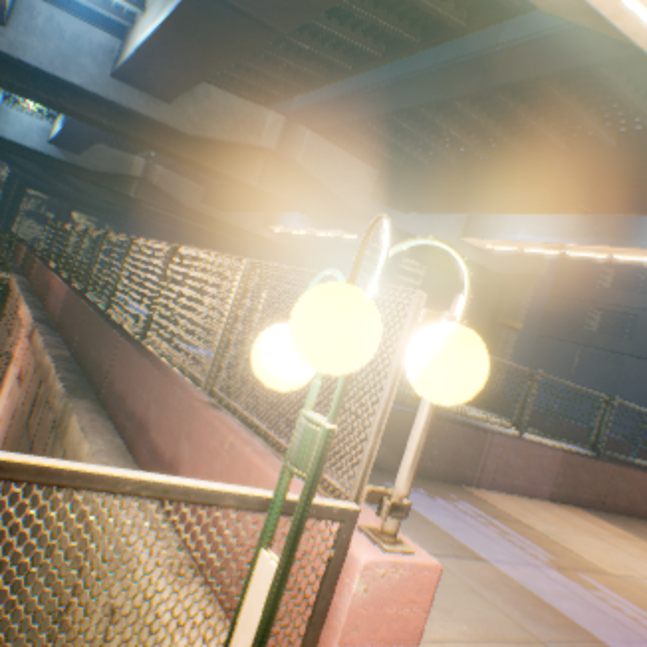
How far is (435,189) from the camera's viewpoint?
23.5 meters

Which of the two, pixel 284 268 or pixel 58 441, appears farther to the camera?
pixel 58 441

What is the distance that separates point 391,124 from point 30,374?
15110 mm

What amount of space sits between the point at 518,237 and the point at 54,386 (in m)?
21.9

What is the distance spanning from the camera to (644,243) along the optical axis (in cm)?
2129

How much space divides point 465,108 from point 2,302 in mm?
20229

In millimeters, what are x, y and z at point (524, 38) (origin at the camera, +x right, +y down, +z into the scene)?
(5266, -7413, 15803)

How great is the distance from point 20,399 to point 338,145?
1834cm

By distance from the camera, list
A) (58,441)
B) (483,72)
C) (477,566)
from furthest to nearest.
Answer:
(483,72) → (58,441) → (477,566)

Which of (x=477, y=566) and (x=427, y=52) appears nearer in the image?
(x=477, y=566)

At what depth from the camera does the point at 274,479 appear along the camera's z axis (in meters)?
3.83

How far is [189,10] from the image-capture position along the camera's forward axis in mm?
14639

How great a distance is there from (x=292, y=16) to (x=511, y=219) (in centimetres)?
1709

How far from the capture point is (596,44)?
1357 centimetres

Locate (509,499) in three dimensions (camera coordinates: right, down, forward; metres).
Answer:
(3.12, 2.89, 10.41)

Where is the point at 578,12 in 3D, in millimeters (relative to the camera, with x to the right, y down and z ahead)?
(3482, -4231, 8199)

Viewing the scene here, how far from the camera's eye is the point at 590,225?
77.3 feet

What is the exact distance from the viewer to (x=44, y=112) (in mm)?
41972

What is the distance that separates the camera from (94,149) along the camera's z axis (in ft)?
153

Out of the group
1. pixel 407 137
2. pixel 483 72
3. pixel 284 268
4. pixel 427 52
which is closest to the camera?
pixel 284 268

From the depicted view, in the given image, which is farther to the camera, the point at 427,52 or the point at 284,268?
the point at 427,52

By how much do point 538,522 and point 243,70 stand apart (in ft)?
61.7

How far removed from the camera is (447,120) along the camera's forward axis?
20431 millimetres
